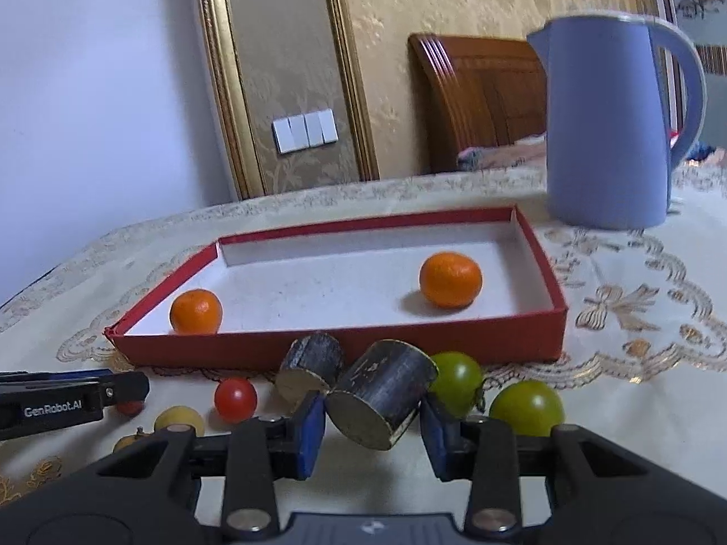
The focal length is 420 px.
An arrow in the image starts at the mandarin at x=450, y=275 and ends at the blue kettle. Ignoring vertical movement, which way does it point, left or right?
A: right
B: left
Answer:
A
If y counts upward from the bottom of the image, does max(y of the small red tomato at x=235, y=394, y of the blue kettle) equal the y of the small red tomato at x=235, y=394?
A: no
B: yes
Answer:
A
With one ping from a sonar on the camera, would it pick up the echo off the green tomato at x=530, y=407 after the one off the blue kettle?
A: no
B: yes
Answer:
A
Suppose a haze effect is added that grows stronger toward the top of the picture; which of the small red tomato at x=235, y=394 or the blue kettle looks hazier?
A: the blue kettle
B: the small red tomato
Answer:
A
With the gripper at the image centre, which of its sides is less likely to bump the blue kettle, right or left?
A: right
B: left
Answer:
B
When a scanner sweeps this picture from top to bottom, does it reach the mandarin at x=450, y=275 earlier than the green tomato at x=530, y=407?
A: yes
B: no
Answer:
A
